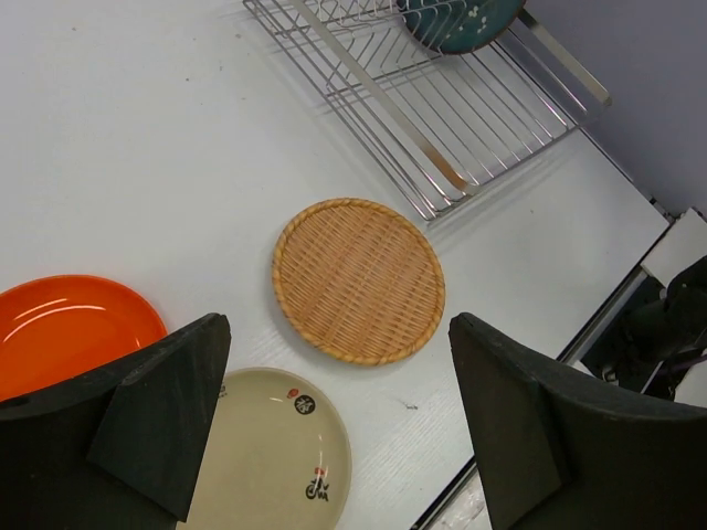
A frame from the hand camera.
### The orange plate seen at (64, 325) is fixed in place; which horizontal direction should the cream spotted plate seen at (276, 466) be shifted to reach it?
left

### For moving the cream spotted plate seen at (276, 466) to the wicker plate seen at (359, 281), state the direction in the image: up or down.
up

### Moving the orange plate seen at (64, 325) horizontally to reach the wicker plate seen at (359, 281): right or left?
right

### Using the cream spotted plate seen at (276, 466) as the origin, is the orange plate seen at (64, 325) up or down along the image's vertical axis?
up

